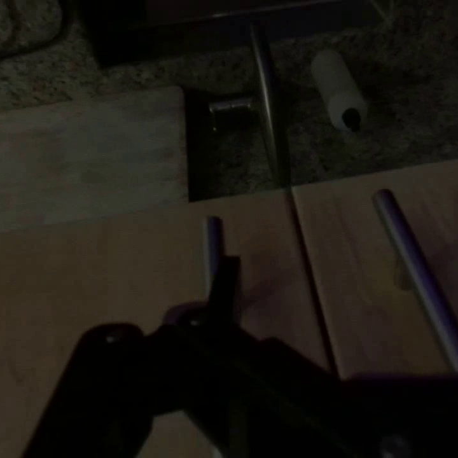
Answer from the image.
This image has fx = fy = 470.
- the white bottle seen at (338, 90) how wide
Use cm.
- 5.9 cm.
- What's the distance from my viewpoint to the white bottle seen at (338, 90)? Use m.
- 0.756 m.
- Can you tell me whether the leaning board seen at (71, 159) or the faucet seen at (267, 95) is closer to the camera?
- The faucet.
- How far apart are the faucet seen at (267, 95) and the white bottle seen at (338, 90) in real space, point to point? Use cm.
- 25.4 cm.
